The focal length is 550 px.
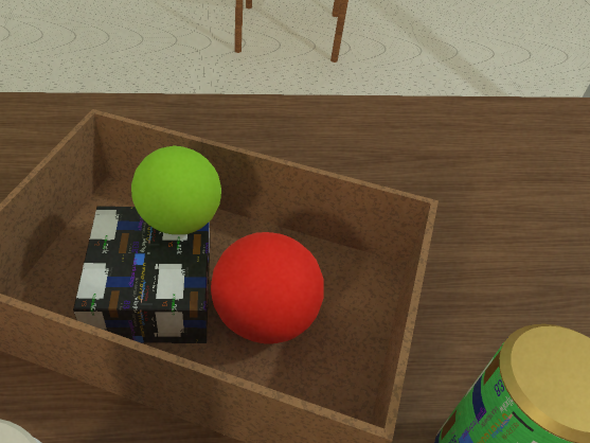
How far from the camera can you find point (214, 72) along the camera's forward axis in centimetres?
206.1

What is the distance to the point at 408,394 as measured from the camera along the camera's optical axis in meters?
0.395

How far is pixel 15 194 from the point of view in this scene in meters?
0.389

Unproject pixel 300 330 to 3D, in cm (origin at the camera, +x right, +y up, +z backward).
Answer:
(0.3, -7.5, -37.5)

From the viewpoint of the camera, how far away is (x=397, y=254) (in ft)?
1.559

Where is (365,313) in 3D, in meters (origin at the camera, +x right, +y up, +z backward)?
(0.056, -0.073, -0.438)

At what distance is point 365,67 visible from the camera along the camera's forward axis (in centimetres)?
218.4

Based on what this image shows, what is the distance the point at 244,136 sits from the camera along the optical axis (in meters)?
0.586

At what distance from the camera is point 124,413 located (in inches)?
14.18

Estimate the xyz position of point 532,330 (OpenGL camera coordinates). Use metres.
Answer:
(0.124, -0.057, -0.296)

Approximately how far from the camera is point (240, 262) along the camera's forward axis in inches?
14.30

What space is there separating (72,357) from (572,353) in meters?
0.296

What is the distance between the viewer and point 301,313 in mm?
365

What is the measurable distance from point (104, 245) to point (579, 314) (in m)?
0.385
